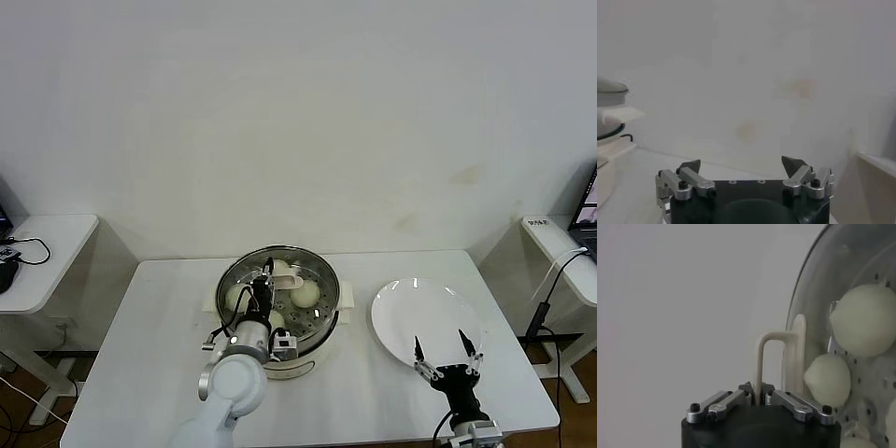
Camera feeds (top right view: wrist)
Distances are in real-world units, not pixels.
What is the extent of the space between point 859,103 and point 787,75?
26.4 cm

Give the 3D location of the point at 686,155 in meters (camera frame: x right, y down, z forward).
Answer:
(-0.207, 0.153, 0.685)

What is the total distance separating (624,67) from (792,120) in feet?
1.897

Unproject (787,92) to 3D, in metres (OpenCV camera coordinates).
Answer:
(0.136, -0.065, 0.679)

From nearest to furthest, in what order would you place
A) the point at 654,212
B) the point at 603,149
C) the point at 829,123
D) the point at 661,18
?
the point at 603,149, the point at 654,212, the point at 661,18, the point at 829,123

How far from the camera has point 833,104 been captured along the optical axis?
694mm

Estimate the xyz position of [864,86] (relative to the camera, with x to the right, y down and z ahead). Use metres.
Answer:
(0.389, -0.084, 0.693)

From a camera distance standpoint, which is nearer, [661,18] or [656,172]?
[656,172]

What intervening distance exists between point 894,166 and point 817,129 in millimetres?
235

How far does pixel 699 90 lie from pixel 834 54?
0.454m

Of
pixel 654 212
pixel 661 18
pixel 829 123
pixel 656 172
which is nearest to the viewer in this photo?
pixel 654 212

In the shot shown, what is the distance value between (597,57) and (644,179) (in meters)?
0.428

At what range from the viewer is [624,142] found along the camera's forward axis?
36.3 cm

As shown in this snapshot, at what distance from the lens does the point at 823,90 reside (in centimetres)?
68.6

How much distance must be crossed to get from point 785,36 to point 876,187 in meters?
0.619

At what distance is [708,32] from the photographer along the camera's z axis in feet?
2.097

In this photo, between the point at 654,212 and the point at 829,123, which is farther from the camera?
the point at 829,123

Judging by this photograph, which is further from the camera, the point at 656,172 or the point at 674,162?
the point at 674,162

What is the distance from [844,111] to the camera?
700 mm

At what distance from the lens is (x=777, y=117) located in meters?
0.688

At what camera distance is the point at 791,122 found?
693 millimetres

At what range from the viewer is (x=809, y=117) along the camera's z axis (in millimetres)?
695

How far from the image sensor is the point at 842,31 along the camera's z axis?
666 mm
